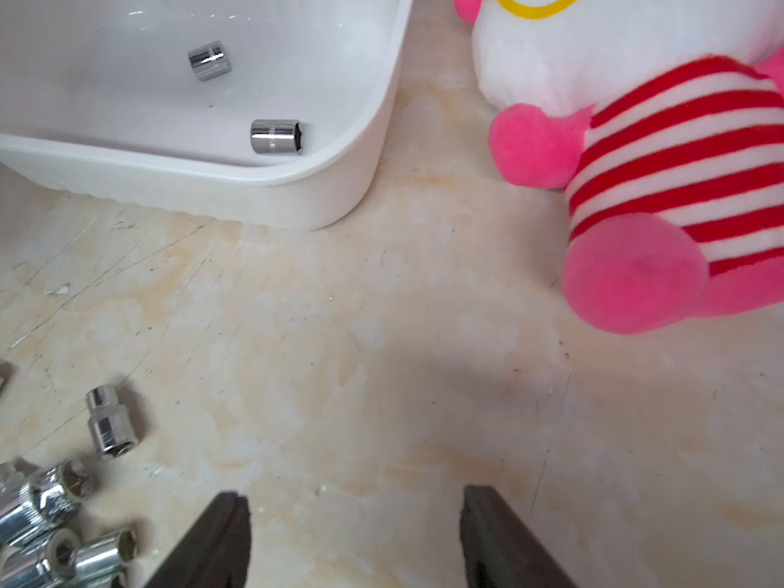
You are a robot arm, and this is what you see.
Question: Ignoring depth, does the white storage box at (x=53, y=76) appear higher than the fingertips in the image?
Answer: Yes.

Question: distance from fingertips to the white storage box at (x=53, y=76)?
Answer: ~321 mm.

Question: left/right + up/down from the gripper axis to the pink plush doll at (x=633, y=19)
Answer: 101 mm to the right and 100 mm up.

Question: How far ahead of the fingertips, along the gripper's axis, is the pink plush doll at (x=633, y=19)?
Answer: ~111 mm.

